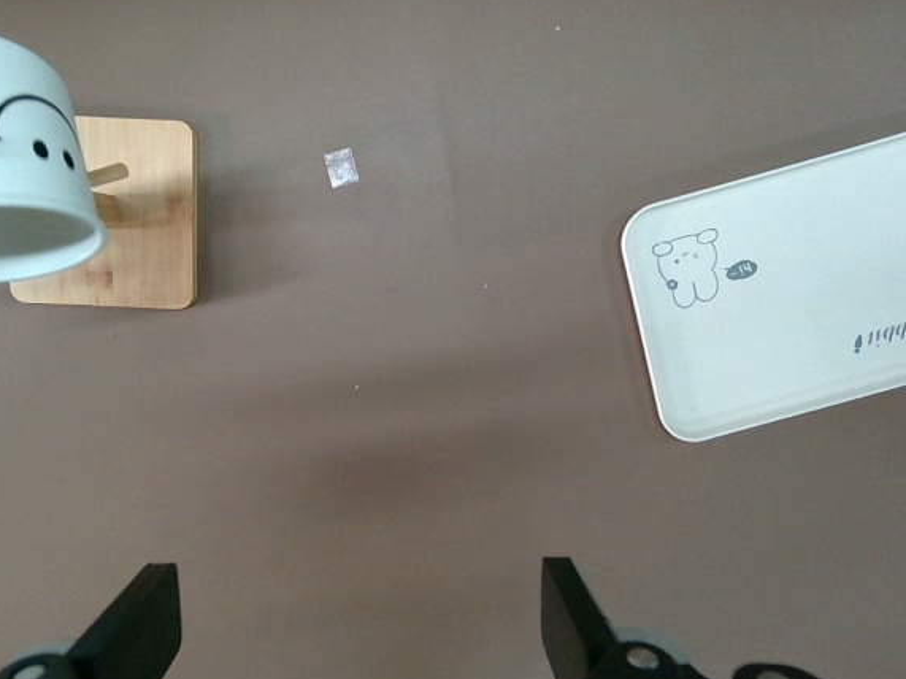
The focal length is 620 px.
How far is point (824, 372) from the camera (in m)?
0.559
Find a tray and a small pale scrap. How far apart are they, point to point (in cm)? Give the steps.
Tray: pixel (767, 278), depth: about 54.6 cm
Small pale scrap: pixel (340, 161), depth: about 53.0 cm
Gap in the image plane: about 39.3 cm
Depth gap = 54.6 - 53.0 = 1.6 cm
Distance = sqrt(gap in the image plane^2 + depth gap^2) = sqrt(39.3^2 + 1.6^2) = 39.3 cm
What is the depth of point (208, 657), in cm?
59.5
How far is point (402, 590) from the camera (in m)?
0.587
